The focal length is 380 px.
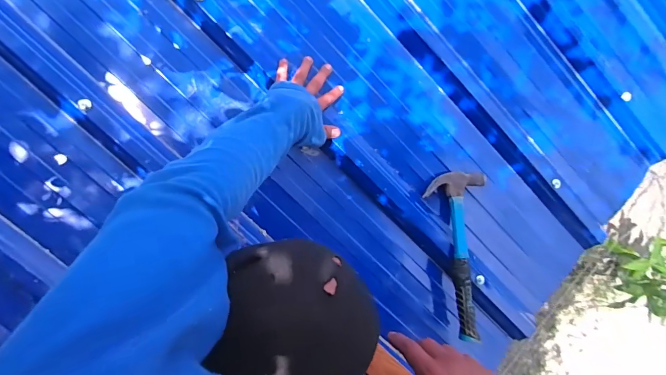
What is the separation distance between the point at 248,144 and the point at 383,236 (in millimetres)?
386

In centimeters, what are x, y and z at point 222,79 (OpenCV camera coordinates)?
(-19.1, -18.7, 66.2)

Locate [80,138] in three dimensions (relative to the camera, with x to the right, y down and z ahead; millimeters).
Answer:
(-410, -80, 623)

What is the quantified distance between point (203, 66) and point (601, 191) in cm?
86.8

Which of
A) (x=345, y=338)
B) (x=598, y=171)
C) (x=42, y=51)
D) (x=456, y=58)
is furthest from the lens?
(x=598, y=171)

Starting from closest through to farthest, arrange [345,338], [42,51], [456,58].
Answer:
[345,338] < [42,51] < [456,58]

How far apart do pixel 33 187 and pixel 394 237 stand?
2.048ft

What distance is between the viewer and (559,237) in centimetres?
82.7

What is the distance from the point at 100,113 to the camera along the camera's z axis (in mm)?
608

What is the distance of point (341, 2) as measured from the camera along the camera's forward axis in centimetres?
69.5

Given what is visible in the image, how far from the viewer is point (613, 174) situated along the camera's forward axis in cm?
86.1

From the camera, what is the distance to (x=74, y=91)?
60.0cm

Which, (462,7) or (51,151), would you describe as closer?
(51,151)

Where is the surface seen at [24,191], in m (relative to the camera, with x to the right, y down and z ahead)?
(-0.491, 0.007, 0.609)

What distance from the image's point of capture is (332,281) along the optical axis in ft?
0.931

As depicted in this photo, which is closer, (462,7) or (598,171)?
(462,7)

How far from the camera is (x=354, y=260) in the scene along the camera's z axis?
0.722 meters

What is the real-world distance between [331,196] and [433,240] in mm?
214

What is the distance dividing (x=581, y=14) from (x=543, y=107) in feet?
0.654

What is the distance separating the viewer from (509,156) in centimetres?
78.0

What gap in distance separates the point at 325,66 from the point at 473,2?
332 mm

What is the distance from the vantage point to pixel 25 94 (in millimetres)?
600
